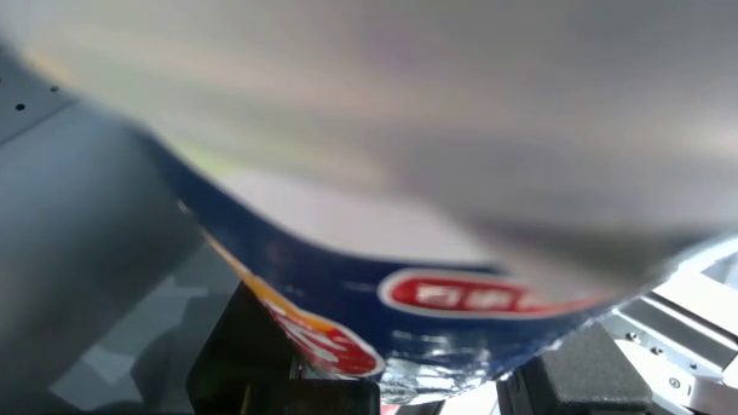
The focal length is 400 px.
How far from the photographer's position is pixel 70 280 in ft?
0.760

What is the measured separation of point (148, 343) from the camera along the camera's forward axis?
0.222 m

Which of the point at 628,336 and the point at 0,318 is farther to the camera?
the point at 628,336

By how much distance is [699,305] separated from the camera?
1.119 feet

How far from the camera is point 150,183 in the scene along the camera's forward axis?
0.271 m

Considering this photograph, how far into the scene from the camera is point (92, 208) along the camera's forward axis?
255 mm

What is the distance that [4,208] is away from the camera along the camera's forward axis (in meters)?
0.245

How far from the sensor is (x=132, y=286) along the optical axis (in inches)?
9.28

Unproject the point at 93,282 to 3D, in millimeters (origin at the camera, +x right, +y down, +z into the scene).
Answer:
(-165, 45, 233)

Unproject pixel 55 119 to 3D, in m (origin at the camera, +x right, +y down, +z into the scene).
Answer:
(-0.227, -0.064, 0.282)

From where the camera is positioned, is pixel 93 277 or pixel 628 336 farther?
pixel 628 336

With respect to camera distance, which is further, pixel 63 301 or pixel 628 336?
pixel 628 336

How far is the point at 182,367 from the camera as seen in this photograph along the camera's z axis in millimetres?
219

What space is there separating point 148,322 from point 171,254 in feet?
0.141

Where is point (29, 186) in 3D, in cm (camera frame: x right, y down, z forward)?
(-22.4, -1.4, 25.5)

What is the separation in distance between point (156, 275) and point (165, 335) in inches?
1.51

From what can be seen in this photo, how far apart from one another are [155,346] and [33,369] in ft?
0.200

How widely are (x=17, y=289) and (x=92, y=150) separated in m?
0.102

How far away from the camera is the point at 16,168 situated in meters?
0.260

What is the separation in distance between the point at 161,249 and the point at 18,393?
99 mm

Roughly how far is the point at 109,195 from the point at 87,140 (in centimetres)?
5.0
